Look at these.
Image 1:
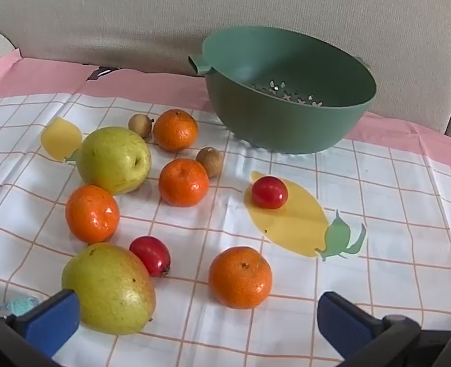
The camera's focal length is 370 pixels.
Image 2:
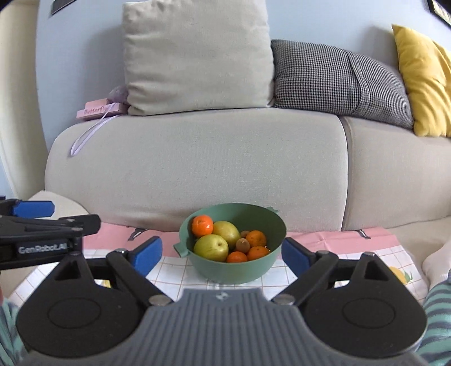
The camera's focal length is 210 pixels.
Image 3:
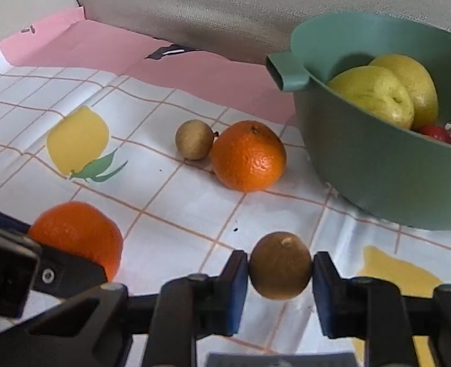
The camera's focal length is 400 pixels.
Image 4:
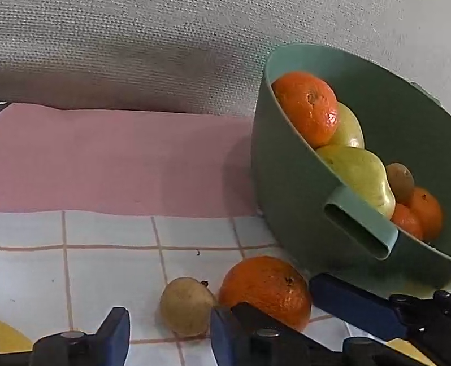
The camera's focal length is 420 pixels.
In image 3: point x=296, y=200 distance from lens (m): 0.239
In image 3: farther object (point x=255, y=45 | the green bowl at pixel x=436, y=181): point x=255, y=45
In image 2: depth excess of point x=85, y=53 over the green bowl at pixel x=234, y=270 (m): 0.278
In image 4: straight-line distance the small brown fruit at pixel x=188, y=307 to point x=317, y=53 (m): 0.206
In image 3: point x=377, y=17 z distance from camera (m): 0.286
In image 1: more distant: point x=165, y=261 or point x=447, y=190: point x=447, y=190
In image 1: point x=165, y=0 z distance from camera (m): 0.476
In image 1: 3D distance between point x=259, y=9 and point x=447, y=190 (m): 0.337
